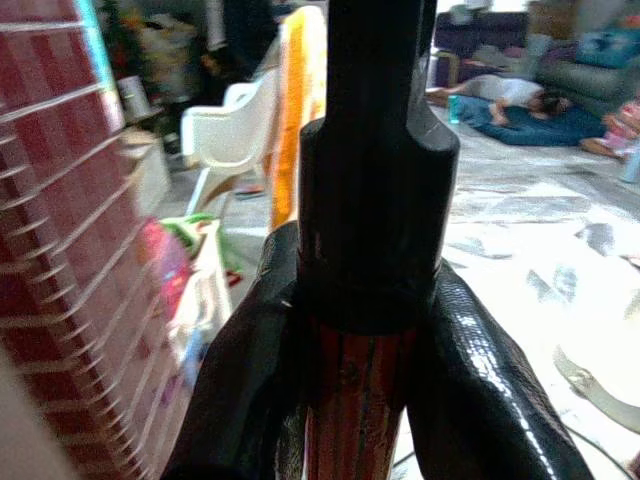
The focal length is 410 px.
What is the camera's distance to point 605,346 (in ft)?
3.518

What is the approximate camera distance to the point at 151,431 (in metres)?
0.473

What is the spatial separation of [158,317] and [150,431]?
13.4 centimetres

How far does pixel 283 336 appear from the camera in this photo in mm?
60

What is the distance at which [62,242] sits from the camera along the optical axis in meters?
0.316

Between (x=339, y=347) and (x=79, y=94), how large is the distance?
1.268 ft

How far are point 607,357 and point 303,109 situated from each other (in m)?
1.005

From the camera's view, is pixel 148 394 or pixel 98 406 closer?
pixel 98 406

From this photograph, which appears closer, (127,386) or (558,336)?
(127,386)

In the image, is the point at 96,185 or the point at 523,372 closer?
the point at 523,372

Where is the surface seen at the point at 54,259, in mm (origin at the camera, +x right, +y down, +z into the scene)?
(-204, 17, 306)

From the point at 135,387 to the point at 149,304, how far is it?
9.8 cm

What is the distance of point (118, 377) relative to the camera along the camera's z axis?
0.397 m

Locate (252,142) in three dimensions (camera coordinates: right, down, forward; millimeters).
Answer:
(-175, -238, 1011)

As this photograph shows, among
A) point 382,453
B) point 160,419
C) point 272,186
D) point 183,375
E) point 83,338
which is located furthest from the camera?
point 272,186

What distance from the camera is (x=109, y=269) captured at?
391mm

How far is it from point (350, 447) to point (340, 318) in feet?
0.118

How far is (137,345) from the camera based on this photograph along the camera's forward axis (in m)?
0.446

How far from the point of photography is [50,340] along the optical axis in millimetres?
328

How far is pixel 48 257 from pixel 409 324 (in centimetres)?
32.1

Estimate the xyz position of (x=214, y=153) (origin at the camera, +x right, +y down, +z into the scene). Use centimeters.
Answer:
(-27.7, -21.6, 103.6)

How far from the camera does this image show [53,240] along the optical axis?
1.001ft

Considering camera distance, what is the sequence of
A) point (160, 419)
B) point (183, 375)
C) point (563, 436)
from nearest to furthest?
point (563, 436) < point (160, 419) < point (183, 375)
